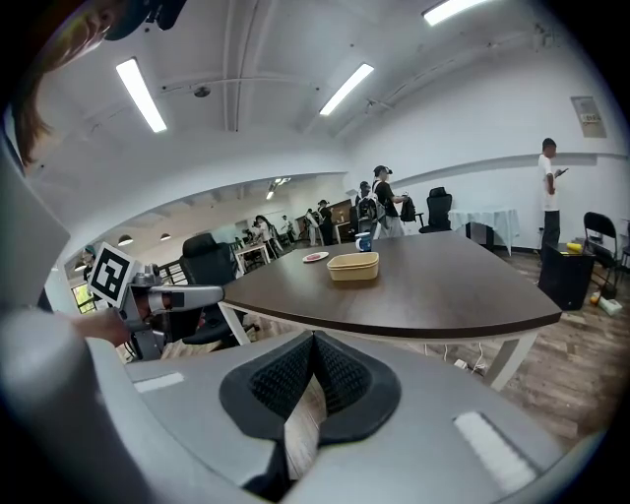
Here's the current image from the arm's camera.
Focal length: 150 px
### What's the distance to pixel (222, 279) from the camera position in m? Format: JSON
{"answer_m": 1.26}

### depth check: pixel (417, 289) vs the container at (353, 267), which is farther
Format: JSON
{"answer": "container at (353, 267)"}

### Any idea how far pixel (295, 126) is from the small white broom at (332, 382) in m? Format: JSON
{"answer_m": null}

